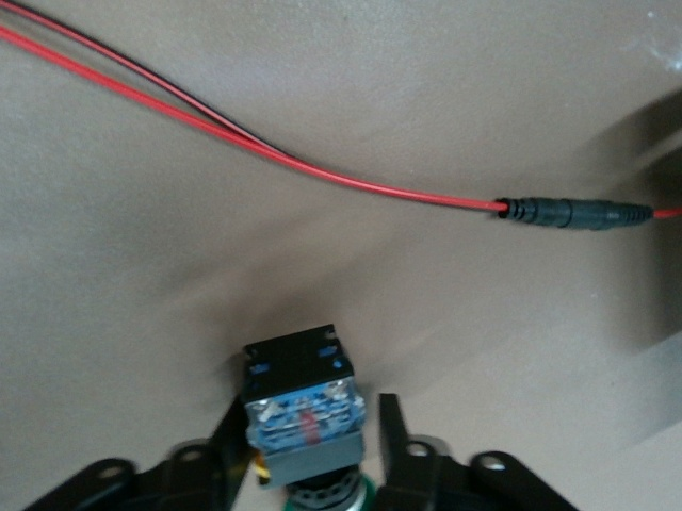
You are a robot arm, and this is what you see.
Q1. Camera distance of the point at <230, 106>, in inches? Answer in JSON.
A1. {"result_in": 4.3}

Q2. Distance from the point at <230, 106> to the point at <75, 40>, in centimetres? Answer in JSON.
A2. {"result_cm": 3.7}

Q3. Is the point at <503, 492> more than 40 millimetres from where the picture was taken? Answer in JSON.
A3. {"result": true}

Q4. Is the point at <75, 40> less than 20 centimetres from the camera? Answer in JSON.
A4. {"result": true}

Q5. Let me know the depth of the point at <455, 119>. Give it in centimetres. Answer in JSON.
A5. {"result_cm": 12.6}

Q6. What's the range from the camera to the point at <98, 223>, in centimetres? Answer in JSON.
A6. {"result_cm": 11.5}

